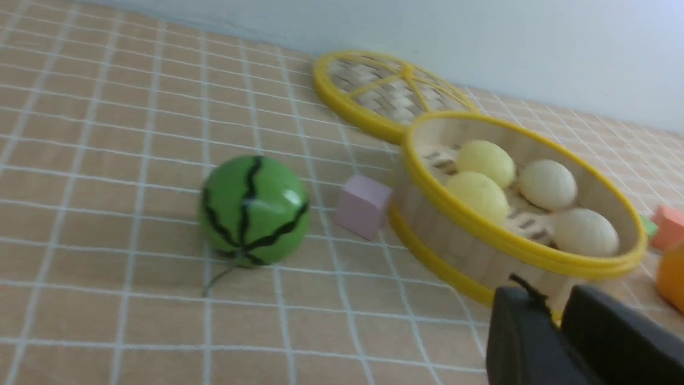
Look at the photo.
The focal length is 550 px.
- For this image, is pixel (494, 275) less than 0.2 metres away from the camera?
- no
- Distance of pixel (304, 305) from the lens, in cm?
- 37 centimetres
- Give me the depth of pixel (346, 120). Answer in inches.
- 24 inches
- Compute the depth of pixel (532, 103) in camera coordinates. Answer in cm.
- 87 centimetres
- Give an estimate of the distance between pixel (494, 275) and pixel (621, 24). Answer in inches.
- 23 inches
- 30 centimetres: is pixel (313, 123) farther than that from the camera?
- yes
